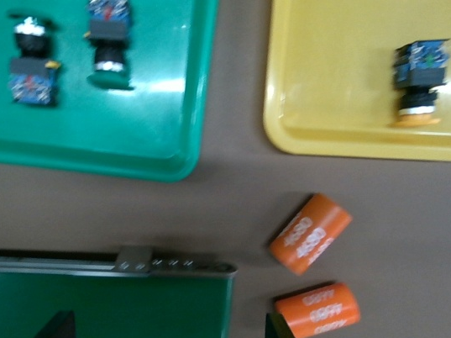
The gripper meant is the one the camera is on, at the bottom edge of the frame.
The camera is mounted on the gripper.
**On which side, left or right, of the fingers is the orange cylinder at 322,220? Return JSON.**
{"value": "right"}

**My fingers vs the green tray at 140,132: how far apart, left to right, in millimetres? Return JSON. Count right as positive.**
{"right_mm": -43}

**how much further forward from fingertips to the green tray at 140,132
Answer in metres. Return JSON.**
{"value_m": 0.183}

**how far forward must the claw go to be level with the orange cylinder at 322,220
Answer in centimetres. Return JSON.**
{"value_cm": 16.9}

